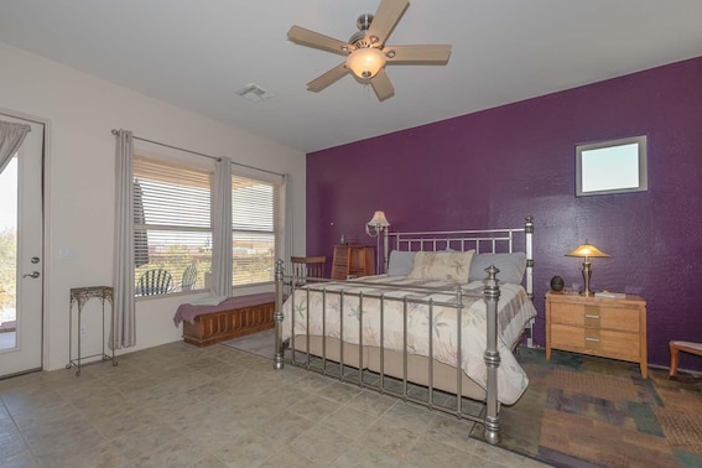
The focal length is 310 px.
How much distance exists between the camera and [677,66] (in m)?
3.10

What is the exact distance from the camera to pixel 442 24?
251 cm

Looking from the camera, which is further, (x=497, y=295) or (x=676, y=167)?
(x=676, y=167)

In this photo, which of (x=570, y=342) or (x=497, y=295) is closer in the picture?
(x=497, y=295)

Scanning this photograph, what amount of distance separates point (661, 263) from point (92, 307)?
5.65m

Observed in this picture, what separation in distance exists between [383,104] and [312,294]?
2517 millimetres

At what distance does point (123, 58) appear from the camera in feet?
9.38

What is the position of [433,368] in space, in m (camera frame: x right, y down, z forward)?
(0.58, 0.95, 2.20)

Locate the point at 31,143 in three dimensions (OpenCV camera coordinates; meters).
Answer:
(-2.98, -0.84, 2.81)

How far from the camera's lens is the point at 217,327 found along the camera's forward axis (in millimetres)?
3669

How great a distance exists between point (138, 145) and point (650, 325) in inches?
224

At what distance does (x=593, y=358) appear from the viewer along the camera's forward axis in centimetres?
327

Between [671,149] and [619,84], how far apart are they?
810 mm

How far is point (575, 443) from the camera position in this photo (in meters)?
1.83

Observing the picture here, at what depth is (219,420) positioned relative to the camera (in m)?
2.01

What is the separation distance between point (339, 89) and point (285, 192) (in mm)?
2246

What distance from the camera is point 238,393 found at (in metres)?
2.39

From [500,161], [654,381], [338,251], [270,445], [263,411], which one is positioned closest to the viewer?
[270,445]

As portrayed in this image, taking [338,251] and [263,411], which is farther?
[338,251]

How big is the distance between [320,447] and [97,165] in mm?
3445

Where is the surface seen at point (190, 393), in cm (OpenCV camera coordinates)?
(-128, 126, 238)

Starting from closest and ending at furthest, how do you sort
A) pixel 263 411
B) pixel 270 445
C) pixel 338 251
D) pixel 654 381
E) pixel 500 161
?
pixel 270 445 < pixel 263 411 < pixel 654 381 < pixel 500 161 < pixel 338 251

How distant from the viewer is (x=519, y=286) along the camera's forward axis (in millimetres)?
3273
